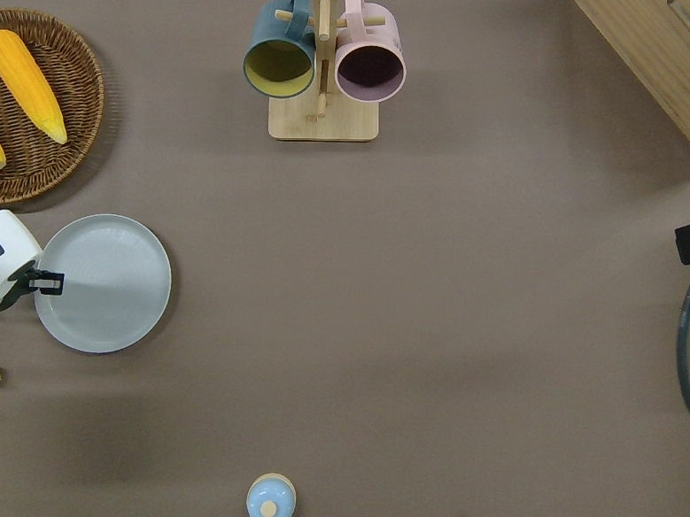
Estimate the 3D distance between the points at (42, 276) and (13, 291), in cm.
9.7
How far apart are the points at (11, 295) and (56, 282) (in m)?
0.067
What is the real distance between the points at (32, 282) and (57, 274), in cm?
2.9
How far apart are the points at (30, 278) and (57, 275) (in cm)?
3.1
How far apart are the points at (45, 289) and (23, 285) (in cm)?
4.7
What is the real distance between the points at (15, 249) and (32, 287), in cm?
11.0
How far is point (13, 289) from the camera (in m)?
0.691
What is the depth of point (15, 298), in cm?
70.2
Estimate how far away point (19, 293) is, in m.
0.708
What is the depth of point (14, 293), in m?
0.695
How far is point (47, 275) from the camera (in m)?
0.757
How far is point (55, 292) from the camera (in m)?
0.749
